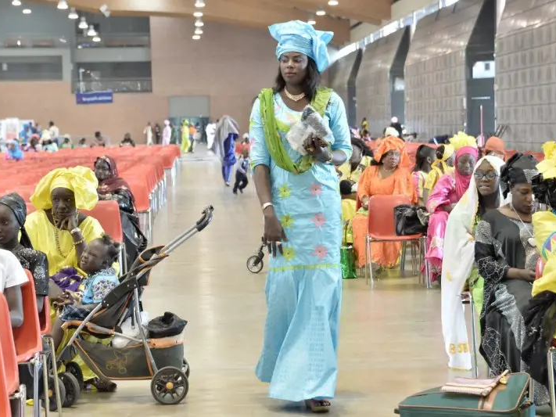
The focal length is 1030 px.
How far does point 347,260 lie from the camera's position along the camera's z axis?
10203 mm

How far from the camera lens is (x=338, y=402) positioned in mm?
5340

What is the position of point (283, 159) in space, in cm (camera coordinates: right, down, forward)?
(3, -24, 502)

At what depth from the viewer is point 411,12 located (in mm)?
31719

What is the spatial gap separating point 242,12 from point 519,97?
1940 centimetres

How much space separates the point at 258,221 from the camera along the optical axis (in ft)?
52.9

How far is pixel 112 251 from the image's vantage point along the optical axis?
5.82m

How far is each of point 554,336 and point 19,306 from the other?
2251mm

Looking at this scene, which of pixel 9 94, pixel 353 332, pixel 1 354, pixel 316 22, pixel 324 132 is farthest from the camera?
pixel 9 94

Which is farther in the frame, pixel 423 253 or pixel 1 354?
pixel 423 253

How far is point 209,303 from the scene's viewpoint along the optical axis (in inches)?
348

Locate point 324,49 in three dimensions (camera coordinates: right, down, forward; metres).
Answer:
(0.23, -0.78, 5.02)

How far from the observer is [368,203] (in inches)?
397

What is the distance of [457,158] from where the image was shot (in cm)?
805

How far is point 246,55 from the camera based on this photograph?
2154 inches

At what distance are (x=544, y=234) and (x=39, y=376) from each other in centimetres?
233

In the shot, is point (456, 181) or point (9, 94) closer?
point (456, 181)

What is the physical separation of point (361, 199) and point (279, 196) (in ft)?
18.1

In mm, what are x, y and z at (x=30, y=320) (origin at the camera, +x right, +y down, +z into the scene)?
(-1055, 476, 4380)

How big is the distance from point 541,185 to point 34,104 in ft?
173

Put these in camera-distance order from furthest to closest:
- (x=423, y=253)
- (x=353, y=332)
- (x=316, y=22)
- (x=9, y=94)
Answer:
(x=9, y=94) > (x=316, y=22) > (x=423, y=253) > (x=353, y=332)

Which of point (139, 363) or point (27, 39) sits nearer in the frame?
point (139, 363)

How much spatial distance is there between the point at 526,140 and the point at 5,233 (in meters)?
16.6
